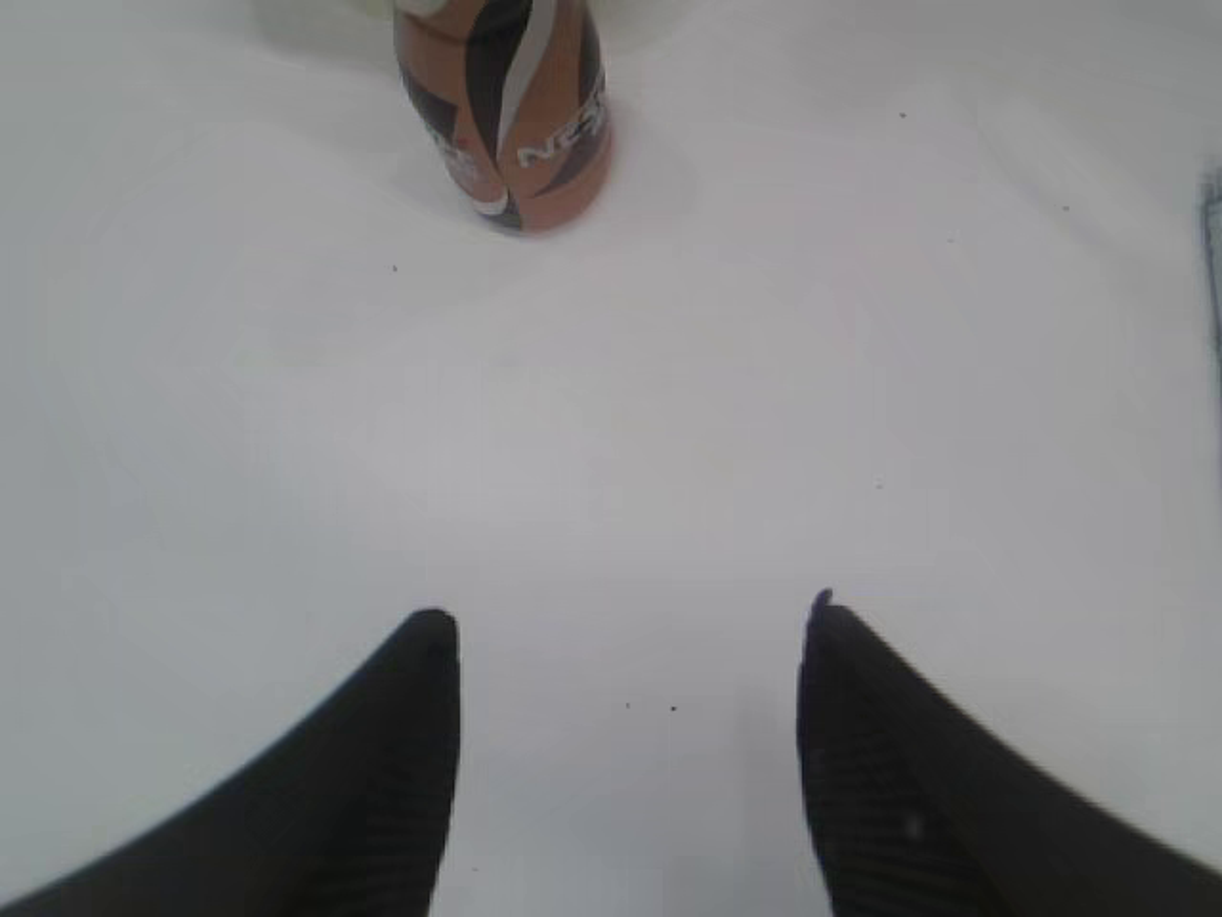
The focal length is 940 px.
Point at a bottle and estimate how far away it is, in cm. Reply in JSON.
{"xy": [503, 75], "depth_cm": 24.1}
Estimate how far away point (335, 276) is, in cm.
33.8
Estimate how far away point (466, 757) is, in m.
0.308
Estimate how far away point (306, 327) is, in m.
0.336
